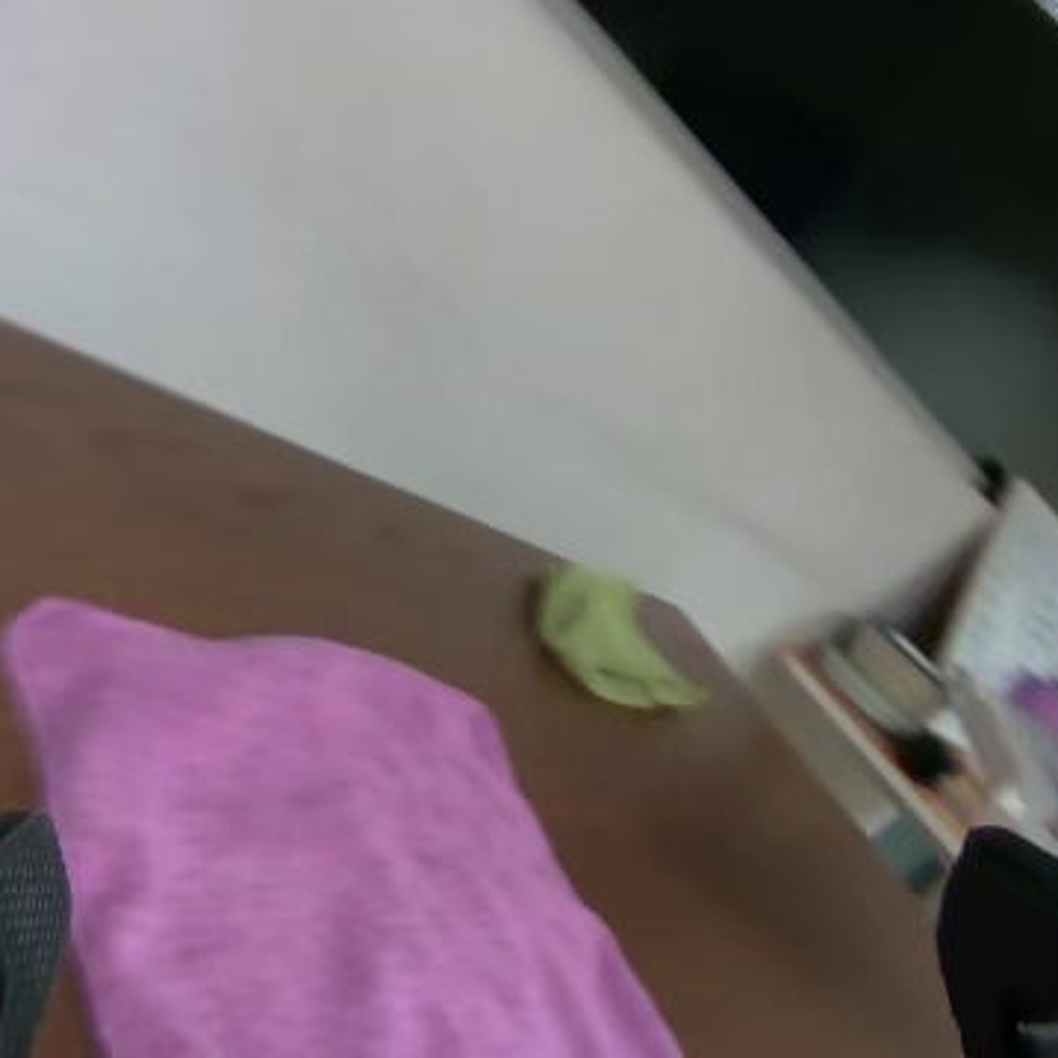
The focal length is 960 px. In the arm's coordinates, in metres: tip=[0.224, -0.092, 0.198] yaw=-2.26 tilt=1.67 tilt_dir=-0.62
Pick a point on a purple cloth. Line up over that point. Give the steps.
Purple cloth: pixel (328, 909)
Where the gripper would land: below the image
Gap right in the image ≈ 0.075 m
Gap up in the image ≈ 0.228 m
Image right, in the arm's axes = (cos(yaw), sin(yaw)) = (cos(-2.26), sin(-2.26)) = (-0.636, -0.772)
Image up, in the arm's axes = (-sin(yaw), cos(yaw)) = (0.772, -0.636)
Move = gap right × image right + gap up × image up = 0.075 × (-0.636, -0.772) + 0.228 × (0.772, -0.636) = (0.128, -0.203) m
New position = tip + move = (0.224, -0.092) + (0.128, -0.203) = (0.352, -0.295) m
Length of the move = √(0.128² + (-0.203)²) = 0.240 m
Already lined up (within 0.02 m)? 0.240 ≥ 0.02, so no
